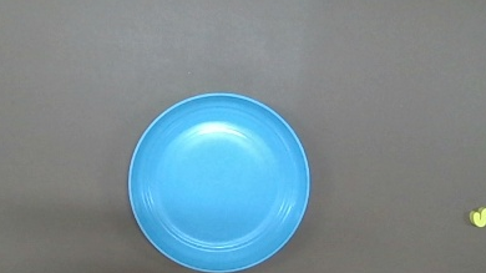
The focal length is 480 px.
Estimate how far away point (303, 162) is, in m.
0.526
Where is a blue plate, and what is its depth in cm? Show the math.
Pixel: (218, 170)
Opposite edges: (155, 119), (282, 246)
Size in the image = √((282 − 155)² + (246 − 119)²) = 180 px
Actual size ≈ 19.8 cm
Distance from the camera = focal length × actual size / size in the image = 480 × 19.8 / 180 = 52.8 cm
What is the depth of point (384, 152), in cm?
55.3
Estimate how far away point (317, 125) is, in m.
0.550
